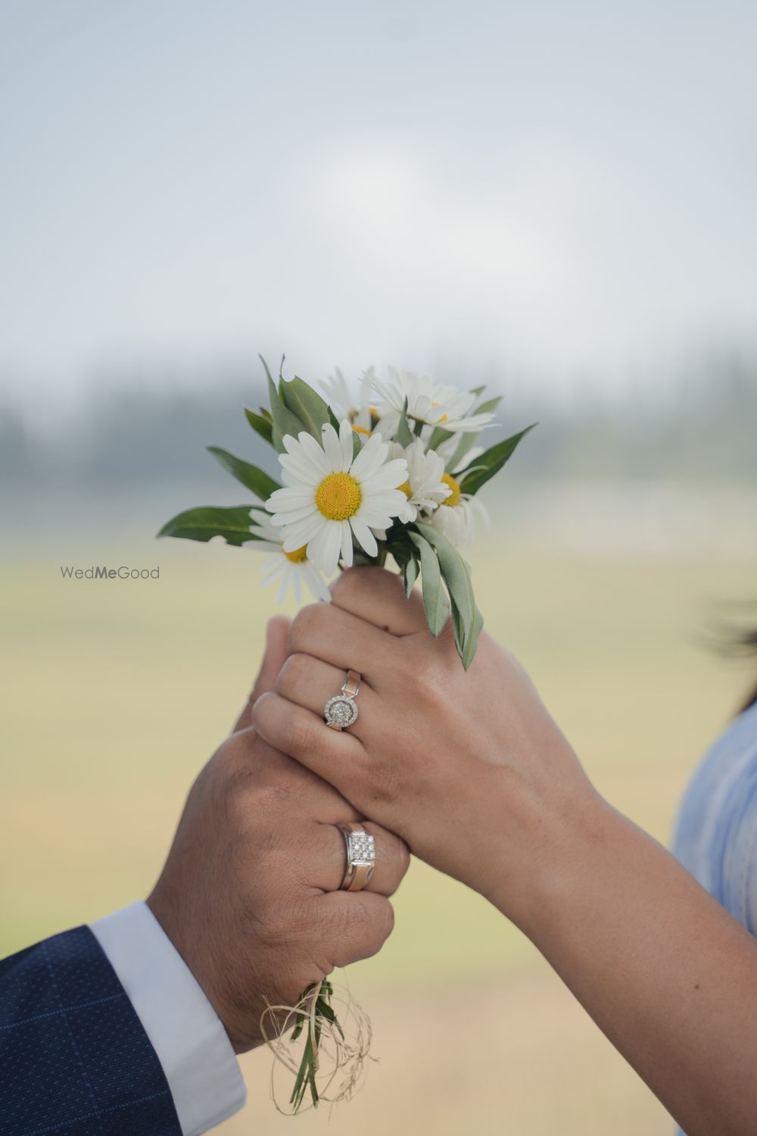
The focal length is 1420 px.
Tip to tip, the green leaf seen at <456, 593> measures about 4.6 centimetres.
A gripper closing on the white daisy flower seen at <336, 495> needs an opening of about 4.8 centimetres.
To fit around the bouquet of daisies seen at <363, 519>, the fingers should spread 10.3 centimetres.
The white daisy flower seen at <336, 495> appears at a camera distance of 46.6 centimetres.
